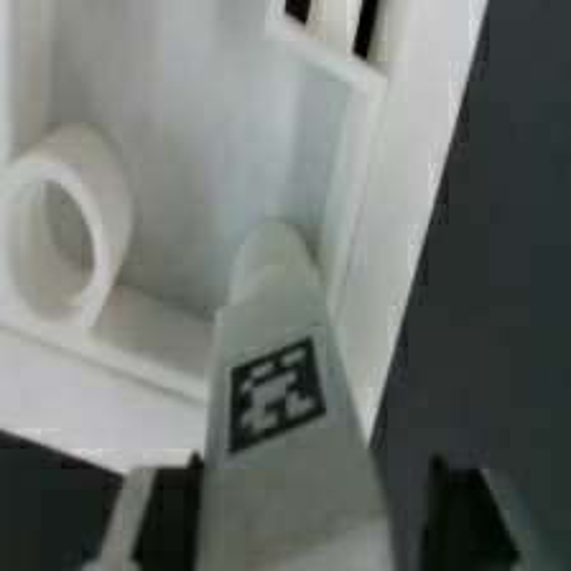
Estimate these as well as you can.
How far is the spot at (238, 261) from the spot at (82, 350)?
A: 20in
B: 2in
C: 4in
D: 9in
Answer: B
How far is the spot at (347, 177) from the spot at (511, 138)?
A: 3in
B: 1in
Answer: A
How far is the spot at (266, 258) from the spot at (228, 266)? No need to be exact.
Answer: 1in
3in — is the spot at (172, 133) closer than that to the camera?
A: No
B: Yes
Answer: A
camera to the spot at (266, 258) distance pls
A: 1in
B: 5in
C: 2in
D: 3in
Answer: B
